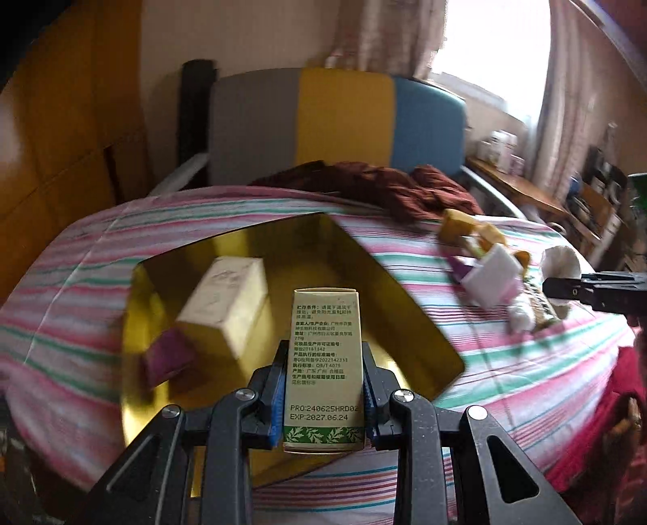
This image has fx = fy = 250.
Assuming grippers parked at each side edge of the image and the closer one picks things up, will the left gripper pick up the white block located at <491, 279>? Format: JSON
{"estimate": "no"}

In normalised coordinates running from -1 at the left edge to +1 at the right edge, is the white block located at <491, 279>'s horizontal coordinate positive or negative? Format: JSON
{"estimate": "positive"}

